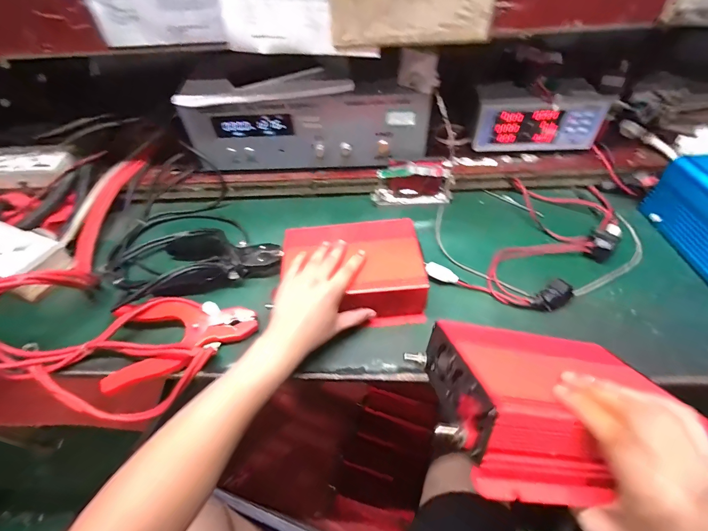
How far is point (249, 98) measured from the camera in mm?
560

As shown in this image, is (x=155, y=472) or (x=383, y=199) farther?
(x=383, y=199)

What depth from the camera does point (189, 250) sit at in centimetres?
62.4

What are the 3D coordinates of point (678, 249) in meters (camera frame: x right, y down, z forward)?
(0.528, -0.026, 0.550)

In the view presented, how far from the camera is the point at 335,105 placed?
0.574m

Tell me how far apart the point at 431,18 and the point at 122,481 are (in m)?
0.626

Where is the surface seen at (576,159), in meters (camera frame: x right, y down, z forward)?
(0.427, -0.203, 0.649)

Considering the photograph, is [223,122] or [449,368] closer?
[449,368]

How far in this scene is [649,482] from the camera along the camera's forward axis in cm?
22.3

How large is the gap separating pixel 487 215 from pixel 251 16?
1.660 feet

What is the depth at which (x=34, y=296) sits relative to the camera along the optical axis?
20.88 inches

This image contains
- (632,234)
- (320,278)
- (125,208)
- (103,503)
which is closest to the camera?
(103,503)

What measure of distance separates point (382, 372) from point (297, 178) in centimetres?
41.2

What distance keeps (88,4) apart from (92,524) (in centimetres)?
60.1

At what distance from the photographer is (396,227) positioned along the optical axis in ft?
1.791

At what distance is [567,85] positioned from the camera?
0.637 metres

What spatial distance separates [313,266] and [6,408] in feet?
3.310

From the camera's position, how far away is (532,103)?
0.572 metres

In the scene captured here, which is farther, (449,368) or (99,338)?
(99,338)

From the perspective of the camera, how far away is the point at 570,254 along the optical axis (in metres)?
0.556

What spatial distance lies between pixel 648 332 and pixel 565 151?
0.358 m

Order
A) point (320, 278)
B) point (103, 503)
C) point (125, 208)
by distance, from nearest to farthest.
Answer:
point (103, 503), point (320, 278), point (125, 208)

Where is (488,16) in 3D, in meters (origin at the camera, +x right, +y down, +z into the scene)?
(0.176, -0.327, 0.443)
